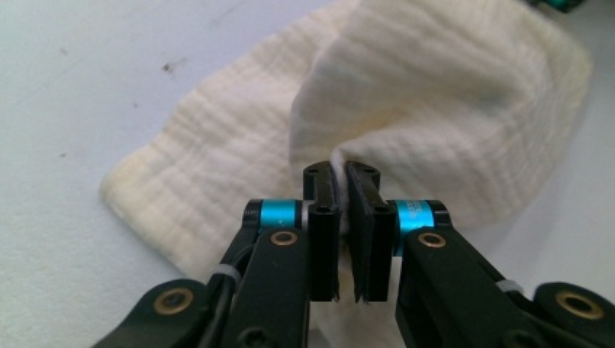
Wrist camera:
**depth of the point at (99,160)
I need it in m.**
about 0.143 metres

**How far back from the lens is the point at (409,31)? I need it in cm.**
about 10.4 centimetres

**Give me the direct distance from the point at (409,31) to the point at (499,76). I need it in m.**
about 0.037 metres

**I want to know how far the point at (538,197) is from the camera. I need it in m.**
about 0.148 metres

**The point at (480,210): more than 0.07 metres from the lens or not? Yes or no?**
yes

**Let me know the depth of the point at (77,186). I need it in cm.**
about 13.8 centimetres

